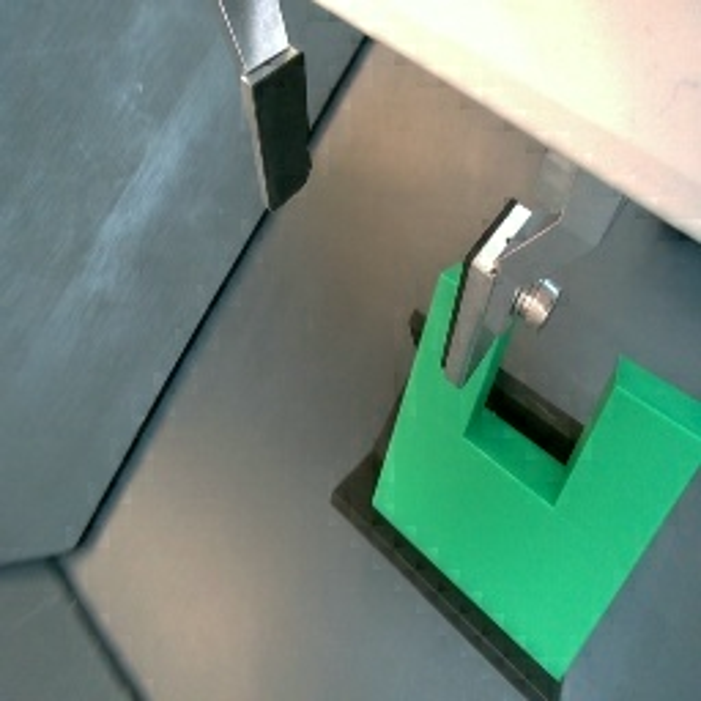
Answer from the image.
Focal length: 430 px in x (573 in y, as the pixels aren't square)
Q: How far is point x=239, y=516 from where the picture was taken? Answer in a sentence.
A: I'd estimate 27 cm.
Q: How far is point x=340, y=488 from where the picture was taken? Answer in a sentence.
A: I'd estimate 23 cm.
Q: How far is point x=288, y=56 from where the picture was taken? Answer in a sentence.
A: I'd estimate 13 cm.
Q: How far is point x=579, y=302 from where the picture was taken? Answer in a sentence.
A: I'd estimate 25 cm.
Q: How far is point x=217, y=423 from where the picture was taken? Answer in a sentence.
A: I'd estimate 29 cm.
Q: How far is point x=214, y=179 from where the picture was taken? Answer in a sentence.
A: I'd estimate 31 cm.
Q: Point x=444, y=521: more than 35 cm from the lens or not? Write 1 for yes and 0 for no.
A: 0
